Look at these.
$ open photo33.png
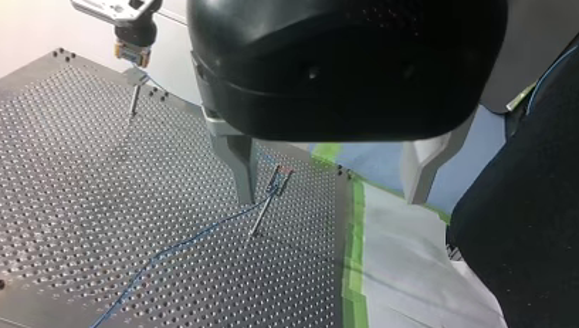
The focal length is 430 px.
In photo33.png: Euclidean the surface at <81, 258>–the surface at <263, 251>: 307 millimetres
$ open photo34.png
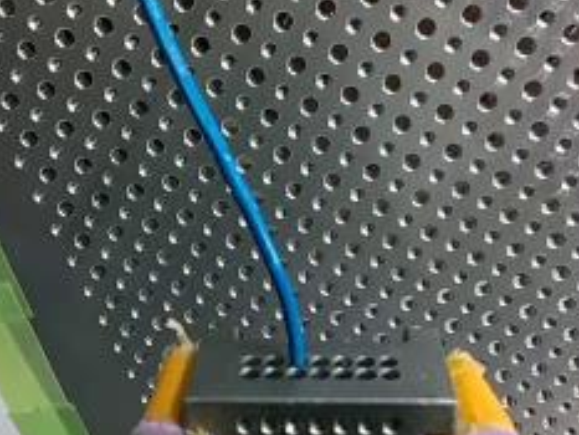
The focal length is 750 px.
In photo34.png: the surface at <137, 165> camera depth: 381 millimetres
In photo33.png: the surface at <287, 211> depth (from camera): 932 millimetres
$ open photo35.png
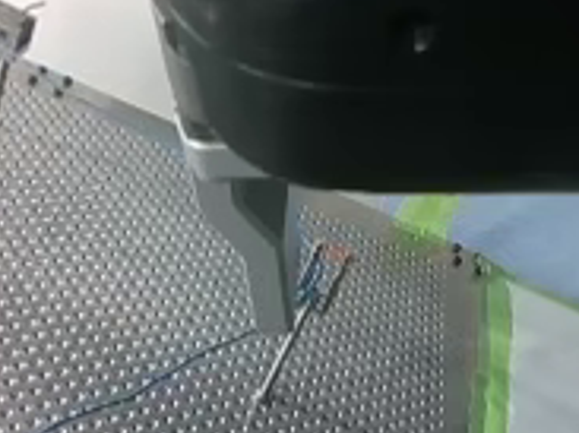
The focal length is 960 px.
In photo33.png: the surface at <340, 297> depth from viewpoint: 791 millimetres
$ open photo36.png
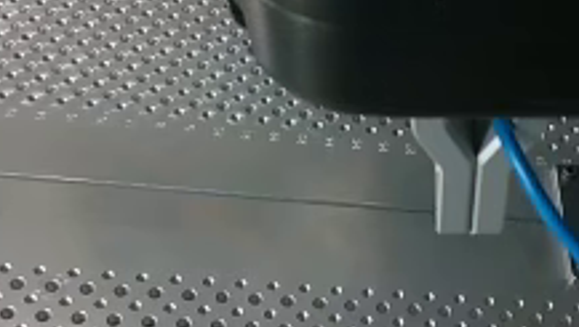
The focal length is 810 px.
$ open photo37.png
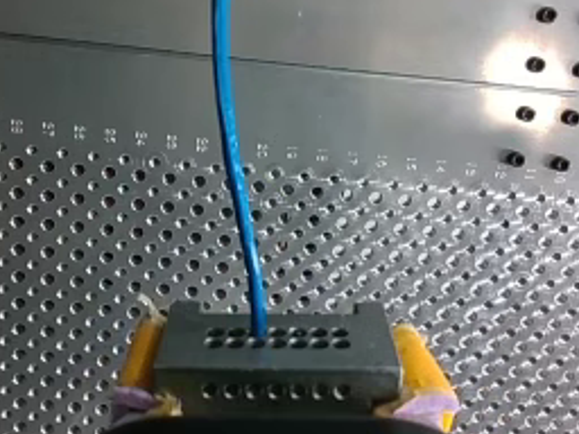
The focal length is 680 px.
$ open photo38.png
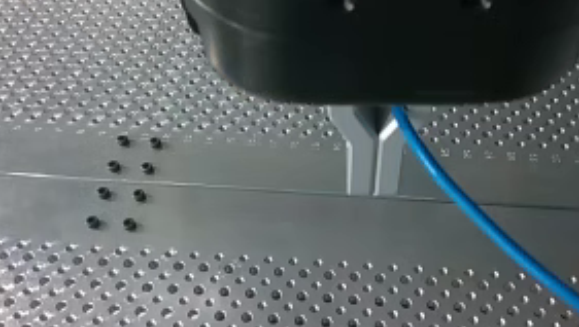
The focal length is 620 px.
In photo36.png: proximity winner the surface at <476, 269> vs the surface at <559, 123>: the surface at <476, 269>
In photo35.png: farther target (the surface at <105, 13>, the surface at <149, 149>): the surface at <105, 13>
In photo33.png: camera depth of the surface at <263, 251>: 806 millimetres
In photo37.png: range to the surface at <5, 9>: 420 millimetres
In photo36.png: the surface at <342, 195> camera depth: 562 millimetres
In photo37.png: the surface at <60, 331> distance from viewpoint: 479 millimetres
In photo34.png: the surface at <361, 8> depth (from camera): 335 millimetres
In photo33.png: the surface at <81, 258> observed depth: 644 millimetres
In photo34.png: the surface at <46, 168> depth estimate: 387 millimetres
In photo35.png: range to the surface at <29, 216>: 922 millimetres
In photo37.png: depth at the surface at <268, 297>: 478 millimetres
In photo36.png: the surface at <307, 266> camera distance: 525 millimetres
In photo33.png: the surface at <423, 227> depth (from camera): 1132 millimetres
